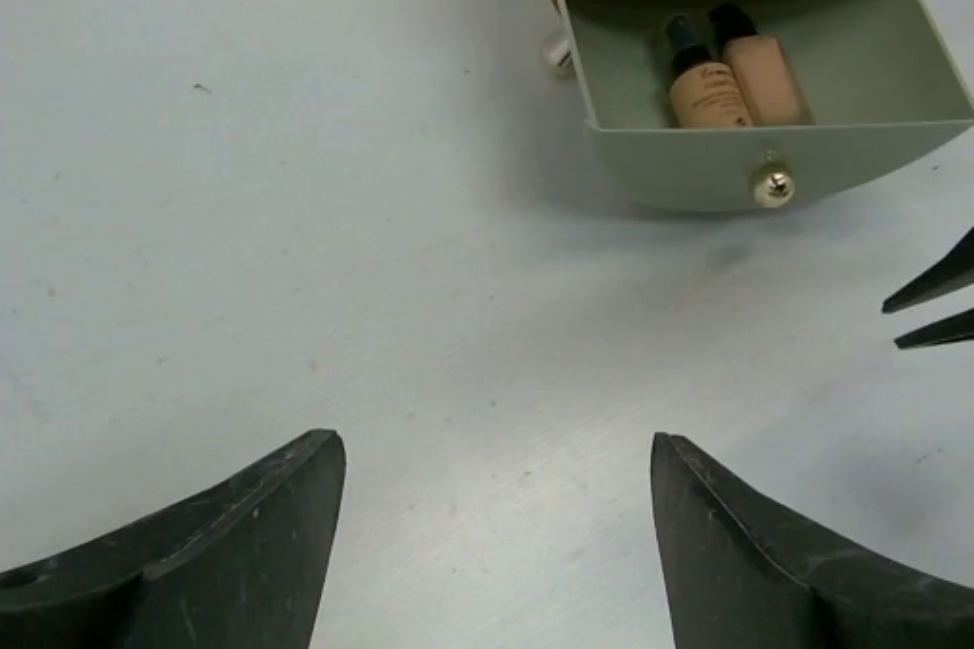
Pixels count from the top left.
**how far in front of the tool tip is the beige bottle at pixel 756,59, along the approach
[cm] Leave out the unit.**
32.0

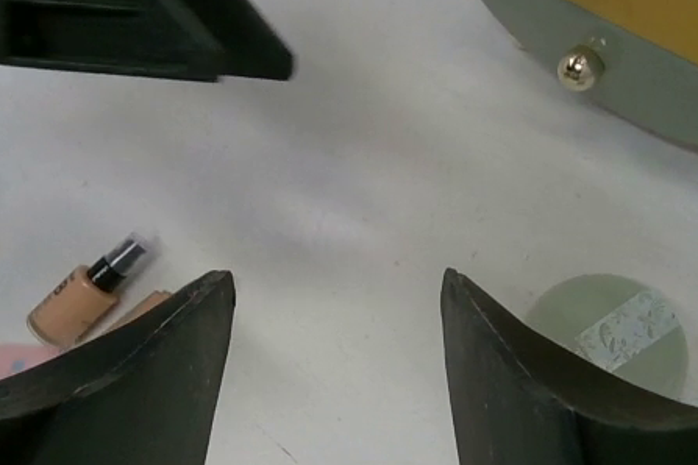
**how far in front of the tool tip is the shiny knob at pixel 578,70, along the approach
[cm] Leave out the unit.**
17.2

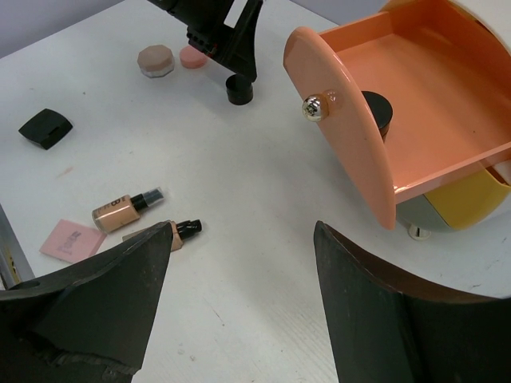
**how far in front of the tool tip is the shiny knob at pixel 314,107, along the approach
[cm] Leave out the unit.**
13.4

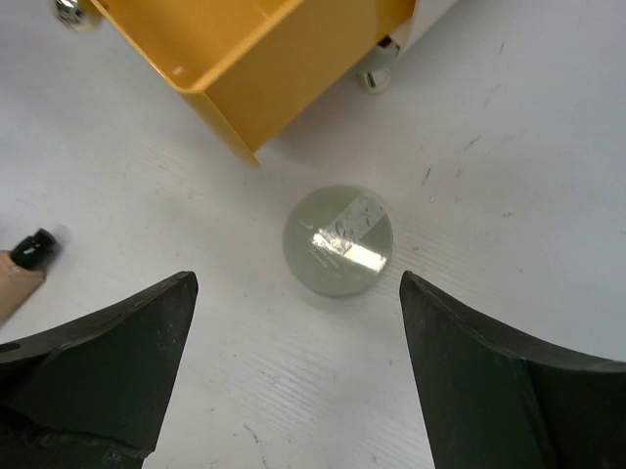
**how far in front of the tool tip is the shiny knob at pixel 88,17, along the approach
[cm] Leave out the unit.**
12.0

